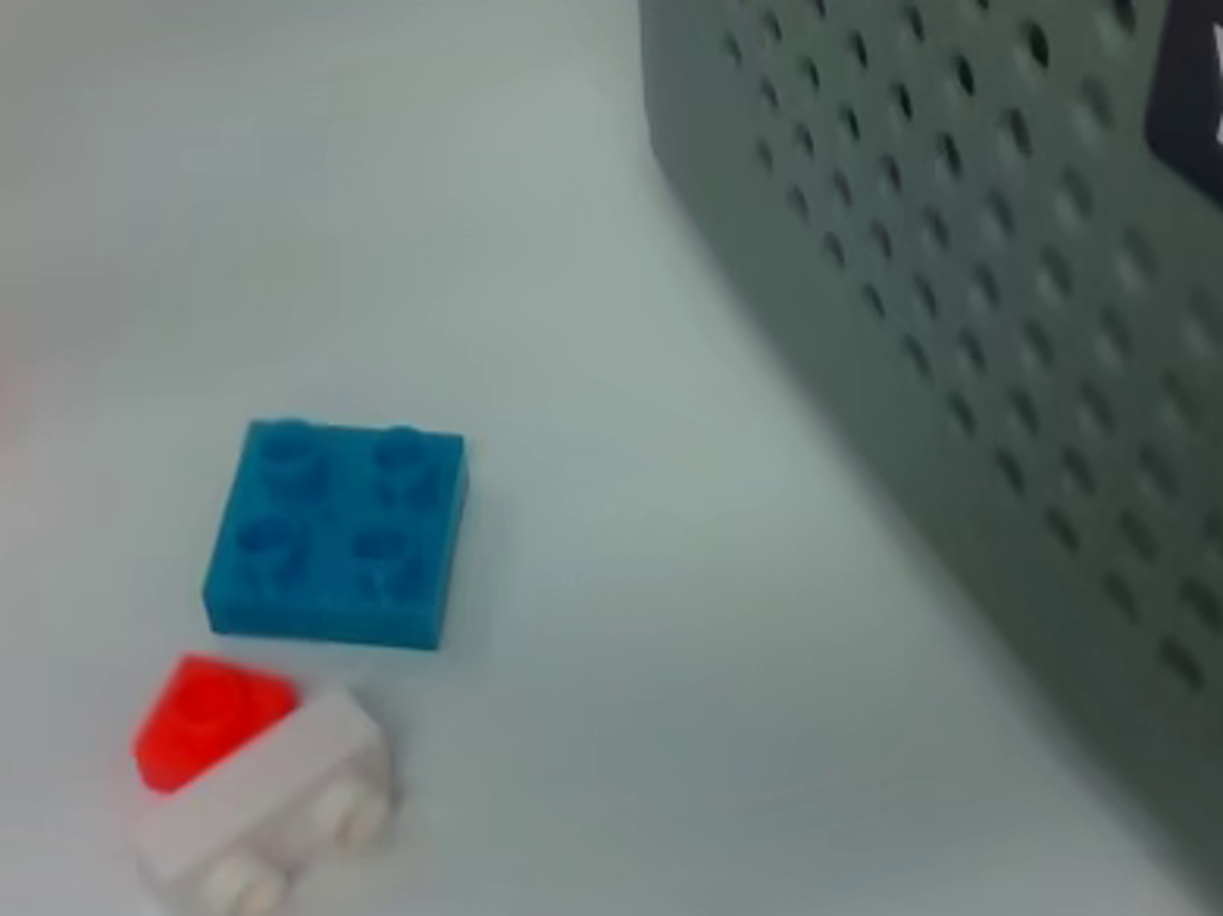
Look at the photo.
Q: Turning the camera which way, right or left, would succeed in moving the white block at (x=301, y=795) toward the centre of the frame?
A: left
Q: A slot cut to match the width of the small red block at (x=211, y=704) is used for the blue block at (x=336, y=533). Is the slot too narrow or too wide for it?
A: too narrow
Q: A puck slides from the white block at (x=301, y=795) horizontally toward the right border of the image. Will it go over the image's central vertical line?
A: yes
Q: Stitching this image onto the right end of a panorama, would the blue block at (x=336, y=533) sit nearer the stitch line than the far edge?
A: yes
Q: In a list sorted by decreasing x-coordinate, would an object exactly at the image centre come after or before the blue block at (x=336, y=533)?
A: before
